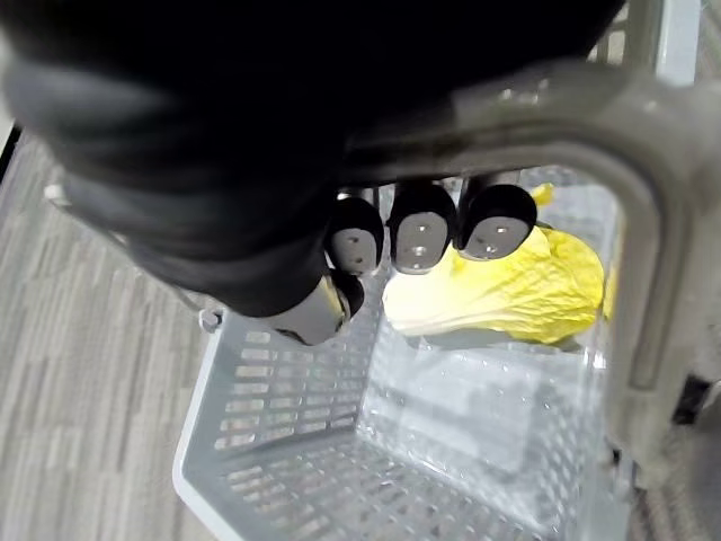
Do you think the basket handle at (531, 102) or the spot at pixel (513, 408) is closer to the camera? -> Going with the basket handle at (531, 102).
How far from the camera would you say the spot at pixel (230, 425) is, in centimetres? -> 29.4 centimetres, roughly.
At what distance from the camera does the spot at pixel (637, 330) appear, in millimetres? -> That's 70 millimetres.
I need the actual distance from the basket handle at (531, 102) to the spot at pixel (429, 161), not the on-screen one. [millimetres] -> About 19 millimetres, straight-line.
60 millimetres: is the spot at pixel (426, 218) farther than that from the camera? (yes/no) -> Yes.
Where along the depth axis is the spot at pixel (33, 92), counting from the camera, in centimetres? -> 4.3 centimetres from the camera.
